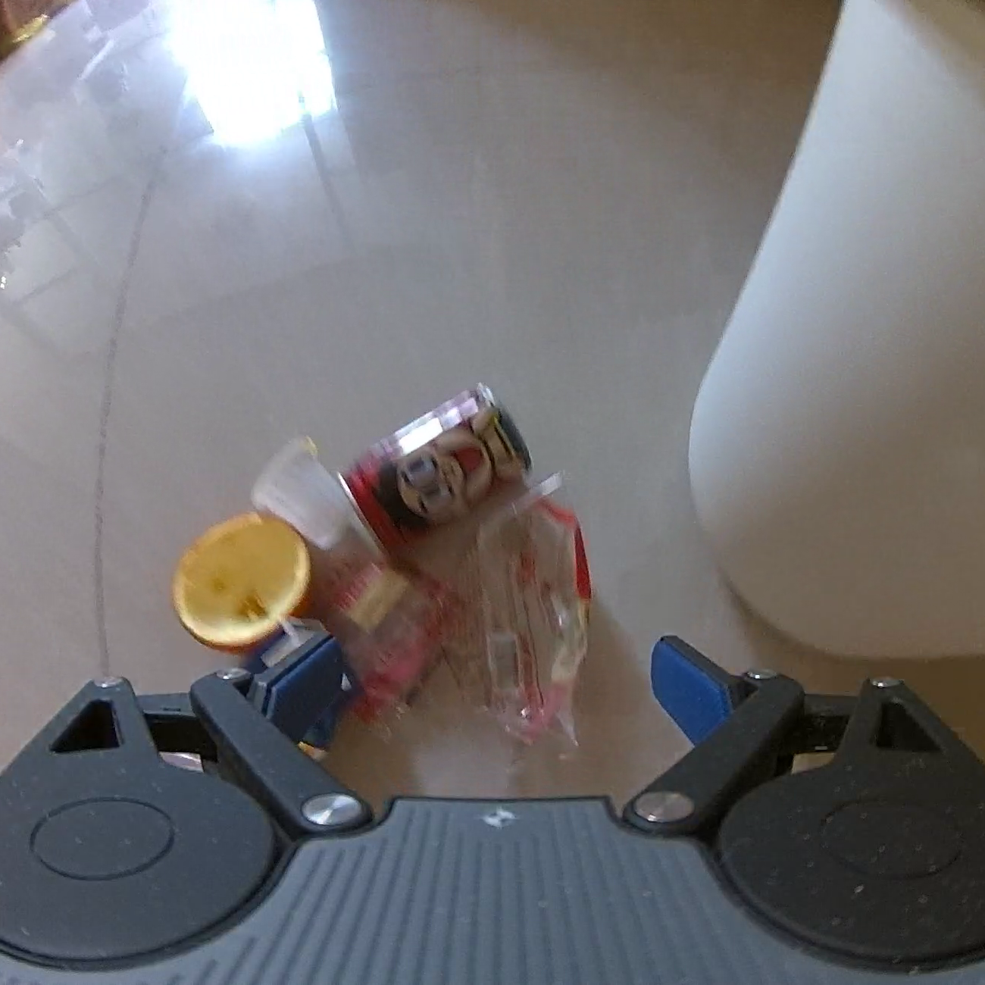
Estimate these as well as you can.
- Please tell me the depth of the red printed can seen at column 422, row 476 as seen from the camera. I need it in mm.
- 264 millimetres
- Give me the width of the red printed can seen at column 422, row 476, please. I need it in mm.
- 54 millimetres
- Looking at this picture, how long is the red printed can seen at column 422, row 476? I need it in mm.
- 86 millimetres
